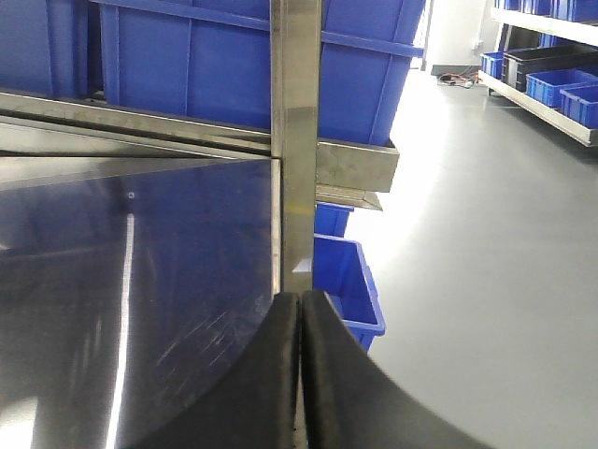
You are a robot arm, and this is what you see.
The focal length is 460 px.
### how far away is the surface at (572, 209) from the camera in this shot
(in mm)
approximately 2279 millimetres

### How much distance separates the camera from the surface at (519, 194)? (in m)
approximately 2.425 metres

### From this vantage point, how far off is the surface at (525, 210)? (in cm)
approximately 226.4 centimetres

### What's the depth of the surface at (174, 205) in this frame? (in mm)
approximately 519 millimetres

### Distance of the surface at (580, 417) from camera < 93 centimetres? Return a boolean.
false

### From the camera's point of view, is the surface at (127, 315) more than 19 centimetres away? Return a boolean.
true

